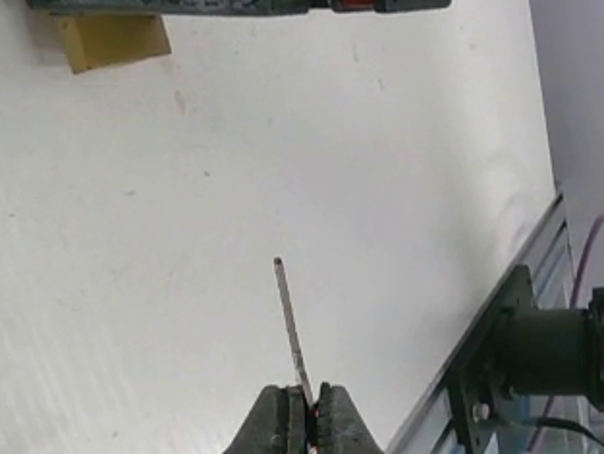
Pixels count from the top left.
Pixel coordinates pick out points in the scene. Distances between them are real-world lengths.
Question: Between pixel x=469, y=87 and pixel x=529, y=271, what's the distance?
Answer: 17.5 cm

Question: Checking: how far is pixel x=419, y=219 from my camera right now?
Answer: 43.8 cm

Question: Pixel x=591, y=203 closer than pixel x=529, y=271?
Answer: nope

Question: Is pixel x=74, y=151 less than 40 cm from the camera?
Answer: yep

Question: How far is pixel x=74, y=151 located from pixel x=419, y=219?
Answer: 25.8 cm

